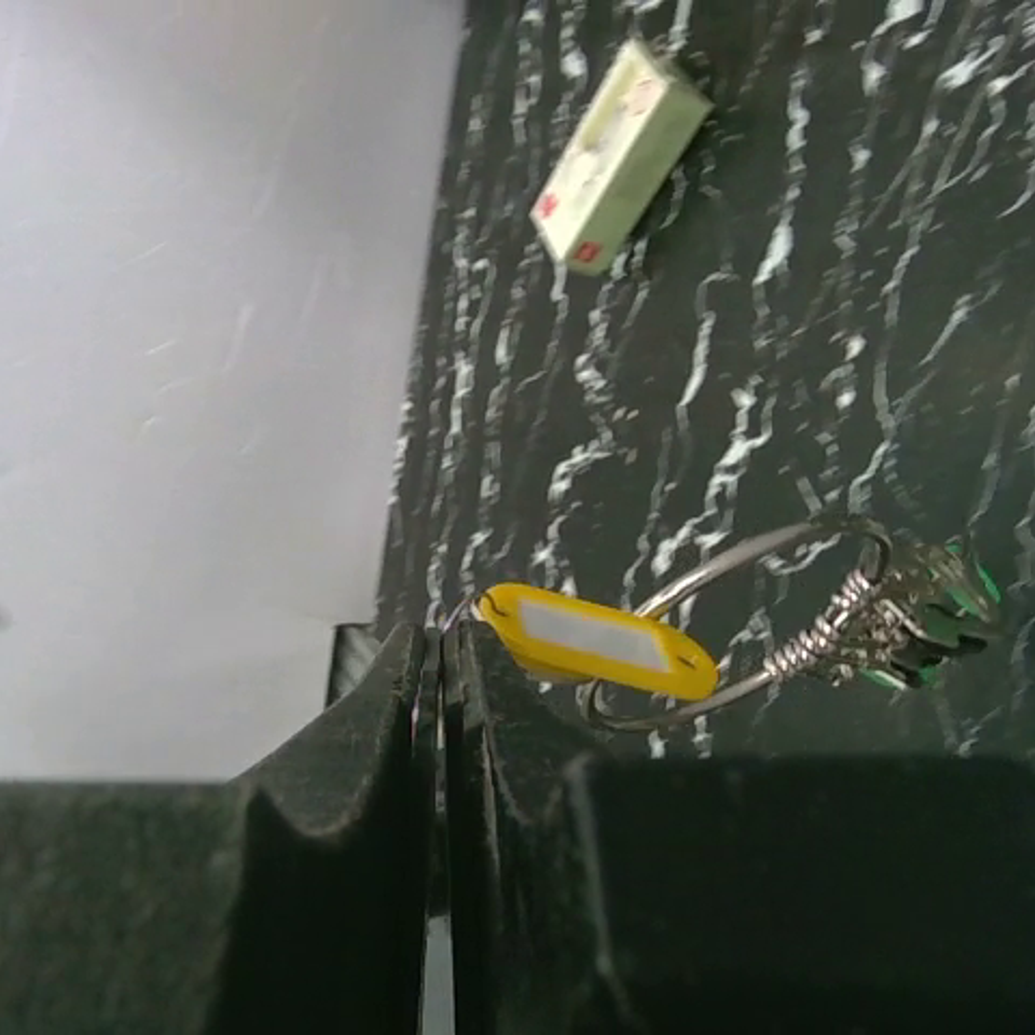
**How long is the small white box @ (617, 154) from one end to the other, in centimetres?**
11.4 cm

